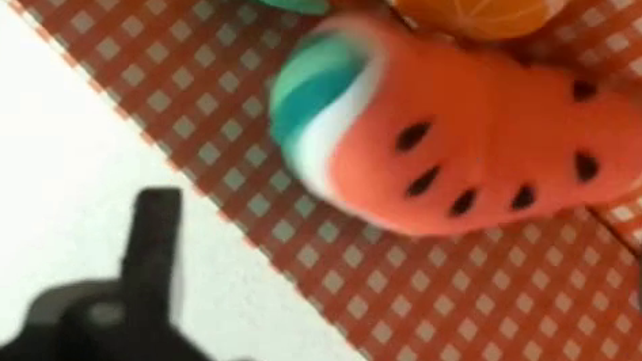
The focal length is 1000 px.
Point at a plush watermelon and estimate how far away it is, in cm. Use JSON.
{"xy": [448, 139], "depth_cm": 26.9}
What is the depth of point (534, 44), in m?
0.318
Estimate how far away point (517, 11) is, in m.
0.279
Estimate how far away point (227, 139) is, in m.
0.300
